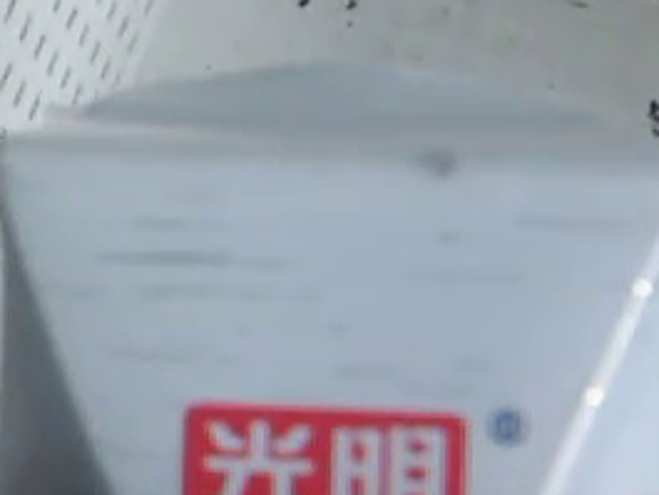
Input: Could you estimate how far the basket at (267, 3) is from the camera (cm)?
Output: Its depth is about 27.5 centimeters.
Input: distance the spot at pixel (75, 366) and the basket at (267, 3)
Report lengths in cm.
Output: About 20.8 centimeters, straight-line.
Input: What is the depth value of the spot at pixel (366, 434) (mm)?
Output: The spot at pixel (366, 434) sits about 75 millimeters away.
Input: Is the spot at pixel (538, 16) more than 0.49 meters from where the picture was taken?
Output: no
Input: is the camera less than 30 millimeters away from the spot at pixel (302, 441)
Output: no
